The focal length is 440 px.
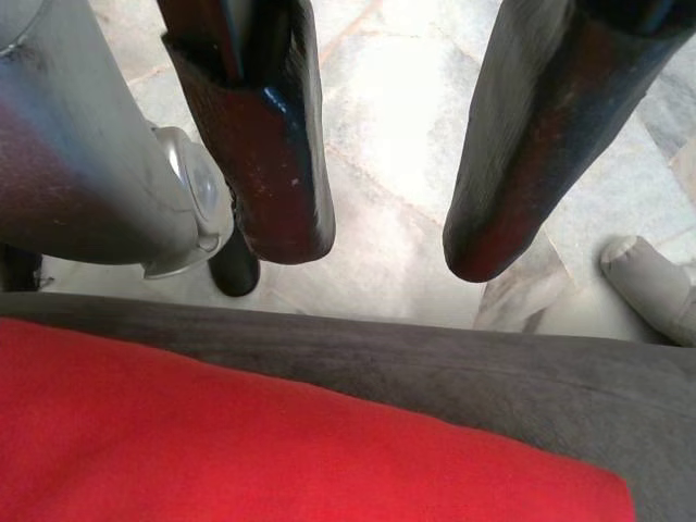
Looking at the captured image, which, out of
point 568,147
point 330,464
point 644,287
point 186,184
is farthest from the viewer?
point 644,287

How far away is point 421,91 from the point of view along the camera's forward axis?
2.104ft

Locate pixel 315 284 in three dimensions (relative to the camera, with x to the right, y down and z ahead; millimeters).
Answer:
(-54, 36, 668)

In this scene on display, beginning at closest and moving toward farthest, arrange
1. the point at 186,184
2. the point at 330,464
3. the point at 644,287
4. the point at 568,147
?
1. the point at 568,147
2. the point at 330,464
3. the point at 186,184
4. the point at 644,287

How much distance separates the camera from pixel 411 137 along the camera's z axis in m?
0.643

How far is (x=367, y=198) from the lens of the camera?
655mm

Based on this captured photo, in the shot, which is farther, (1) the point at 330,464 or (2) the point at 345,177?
(2) the point at 345,177

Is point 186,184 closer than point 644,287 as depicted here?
Yes

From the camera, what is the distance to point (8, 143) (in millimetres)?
168

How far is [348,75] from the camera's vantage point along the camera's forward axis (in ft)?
2.157

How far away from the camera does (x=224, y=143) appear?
0.202 feet

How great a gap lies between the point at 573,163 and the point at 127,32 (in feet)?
2.455

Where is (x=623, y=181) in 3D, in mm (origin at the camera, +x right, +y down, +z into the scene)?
(390, -113, 628)

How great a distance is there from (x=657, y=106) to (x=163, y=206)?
0.764 metres

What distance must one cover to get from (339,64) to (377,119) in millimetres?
103

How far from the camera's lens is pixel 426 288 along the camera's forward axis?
643 mm

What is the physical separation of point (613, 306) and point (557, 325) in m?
0.081

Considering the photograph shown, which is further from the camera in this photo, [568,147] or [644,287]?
[644,287]

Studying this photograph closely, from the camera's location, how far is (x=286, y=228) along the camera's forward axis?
79 millimetres

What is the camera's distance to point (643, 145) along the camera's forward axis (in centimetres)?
62.6

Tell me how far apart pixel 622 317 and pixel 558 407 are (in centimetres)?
50.0

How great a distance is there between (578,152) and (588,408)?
0.190m

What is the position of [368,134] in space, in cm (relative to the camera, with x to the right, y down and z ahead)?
(2.5, -18.6, 65.3)
